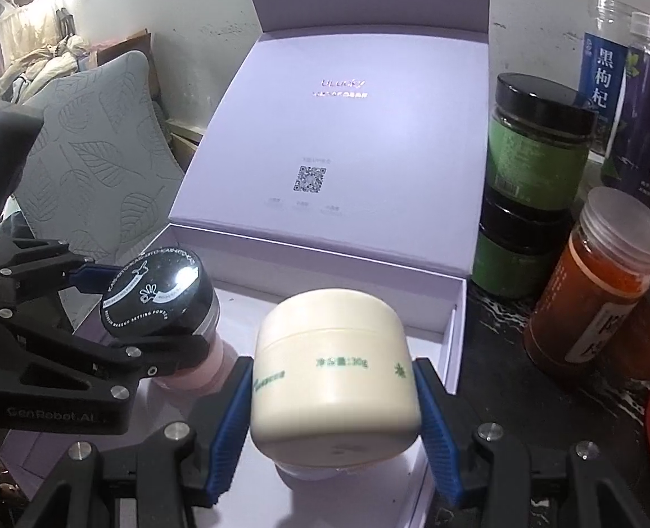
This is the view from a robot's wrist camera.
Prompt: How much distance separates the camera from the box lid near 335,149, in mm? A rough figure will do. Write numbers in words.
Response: two hundred thirty-one millimetres

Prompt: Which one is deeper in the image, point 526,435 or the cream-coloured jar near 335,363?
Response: point 526,435

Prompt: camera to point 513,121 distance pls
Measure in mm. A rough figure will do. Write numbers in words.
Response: one hundred seventy-four millimetres

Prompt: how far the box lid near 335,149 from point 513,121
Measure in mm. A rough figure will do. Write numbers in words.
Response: one hundred twenty millimetres

